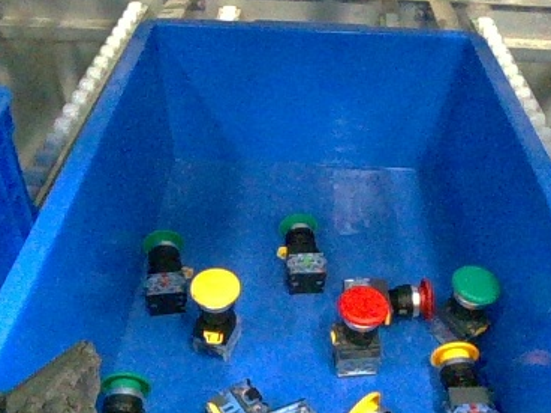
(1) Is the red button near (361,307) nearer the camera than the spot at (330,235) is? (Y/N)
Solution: Y
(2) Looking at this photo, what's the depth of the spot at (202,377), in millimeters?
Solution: about 478 mm
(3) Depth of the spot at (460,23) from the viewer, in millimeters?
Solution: about 943 mm
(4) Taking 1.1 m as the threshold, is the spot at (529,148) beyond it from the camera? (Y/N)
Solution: N
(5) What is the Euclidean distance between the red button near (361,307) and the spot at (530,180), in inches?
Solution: about 6.2 in
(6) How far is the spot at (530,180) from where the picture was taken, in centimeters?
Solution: about 43.5 cm
